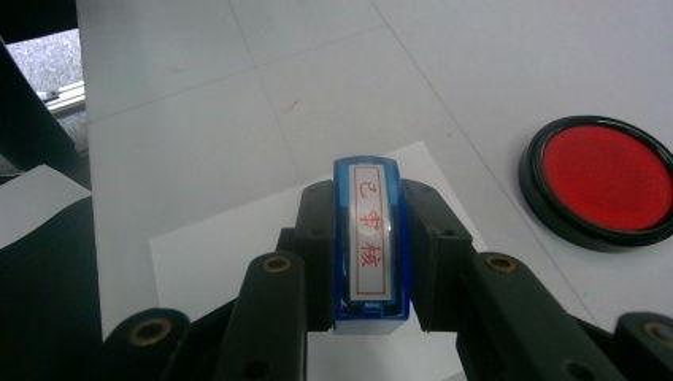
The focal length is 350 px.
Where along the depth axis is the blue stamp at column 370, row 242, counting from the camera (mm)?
84
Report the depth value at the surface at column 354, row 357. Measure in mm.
142
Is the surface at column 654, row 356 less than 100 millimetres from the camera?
yes
